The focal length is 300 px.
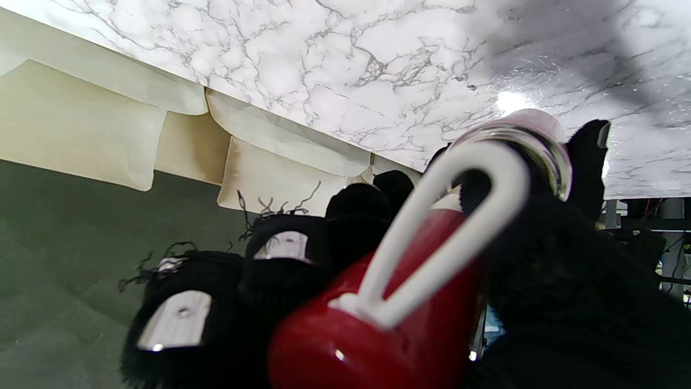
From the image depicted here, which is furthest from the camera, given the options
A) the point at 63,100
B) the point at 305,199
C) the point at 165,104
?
the point at 305,199

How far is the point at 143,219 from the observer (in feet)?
1.64

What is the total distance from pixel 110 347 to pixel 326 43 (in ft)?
1.81

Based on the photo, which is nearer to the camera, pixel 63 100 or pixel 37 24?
pixel 37 24

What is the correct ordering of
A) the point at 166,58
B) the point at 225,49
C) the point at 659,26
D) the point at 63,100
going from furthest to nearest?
the point at 63,100, the point at 166,58, the point at 225,49, the point at 659,26

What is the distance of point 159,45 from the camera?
35.4 cm

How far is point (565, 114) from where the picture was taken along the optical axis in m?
0.38

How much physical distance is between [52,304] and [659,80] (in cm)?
78.7

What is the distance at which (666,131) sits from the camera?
380mm

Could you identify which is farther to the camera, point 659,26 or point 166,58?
point 166,58

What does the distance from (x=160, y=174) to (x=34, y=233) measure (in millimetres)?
184

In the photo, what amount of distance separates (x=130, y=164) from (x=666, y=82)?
708 mm

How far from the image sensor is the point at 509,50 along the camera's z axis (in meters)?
0.28

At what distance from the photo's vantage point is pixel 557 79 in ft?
1.02

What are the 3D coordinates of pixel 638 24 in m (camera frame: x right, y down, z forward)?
(0.240, -0.139, 0.230)

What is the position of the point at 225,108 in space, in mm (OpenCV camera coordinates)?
(-224, -179, 586)

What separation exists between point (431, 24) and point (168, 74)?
0.46 metres

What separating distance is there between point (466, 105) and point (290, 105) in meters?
0.26

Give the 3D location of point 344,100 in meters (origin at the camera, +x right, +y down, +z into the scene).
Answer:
(0.009, -0.142, 0.429)

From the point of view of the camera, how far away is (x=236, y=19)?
0.962 feet

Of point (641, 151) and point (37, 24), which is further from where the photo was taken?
point (641, 151)

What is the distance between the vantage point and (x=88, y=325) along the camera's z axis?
1.450 ft

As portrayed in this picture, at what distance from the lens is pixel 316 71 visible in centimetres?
36.2
